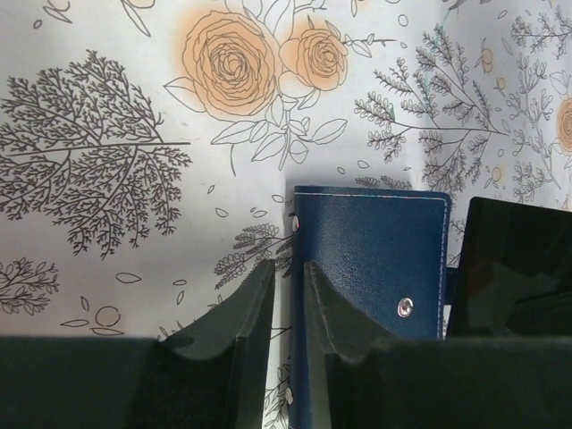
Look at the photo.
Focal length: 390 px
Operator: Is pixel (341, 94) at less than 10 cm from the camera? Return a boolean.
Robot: False
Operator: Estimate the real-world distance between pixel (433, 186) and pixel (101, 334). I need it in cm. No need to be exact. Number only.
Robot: 17
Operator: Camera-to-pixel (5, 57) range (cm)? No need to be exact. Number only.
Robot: 11
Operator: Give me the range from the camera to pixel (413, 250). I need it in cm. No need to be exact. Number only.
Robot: 17
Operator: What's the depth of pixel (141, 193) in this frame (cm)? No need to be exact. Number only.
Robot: 13
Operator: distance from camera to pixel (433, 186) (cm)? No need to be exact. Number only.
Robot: 20
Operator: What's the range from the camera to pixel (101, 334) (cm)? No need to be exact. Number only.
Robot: 13
